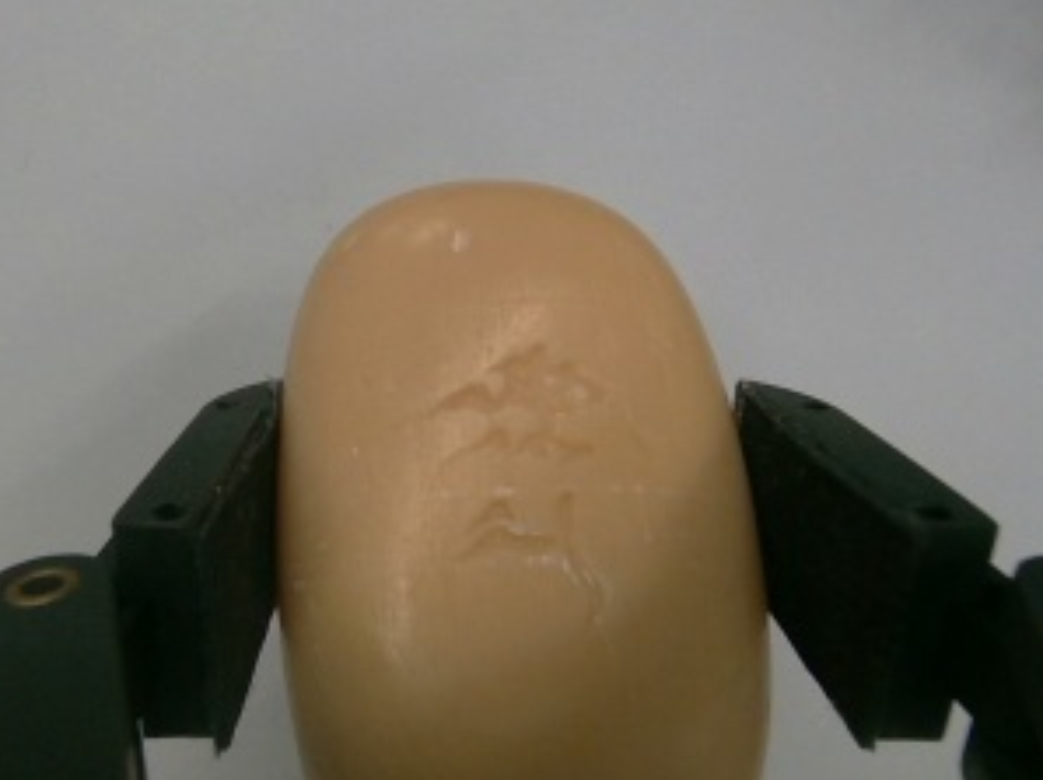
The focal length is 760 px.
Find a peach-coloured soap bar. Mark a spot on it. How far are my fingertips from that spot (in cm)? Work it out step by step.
Where the fingertips would meet: pixel (499, 435), depth ~ 11.2 cm
Peach-coloured soap bar: pixel (526, 592), depth ~ 7.4 cm
Ahead = object depth - fingertip depth = 7.4 - 11.2 = -3.8 cm
Right of the fingertips ~ -0.1 cm
Down from the fingertips ~ 1.3 cm
Straight-line distance = sqrt(ahead**2 + right**2 + down**2) = sqrt((-3.8)**2 + (-0.1)**2 + 1.3**2) = 4.0 cm
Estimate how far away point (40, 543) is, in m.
0.149
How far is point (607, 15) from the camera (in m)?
0.220
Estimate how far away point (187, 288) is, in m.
0.176
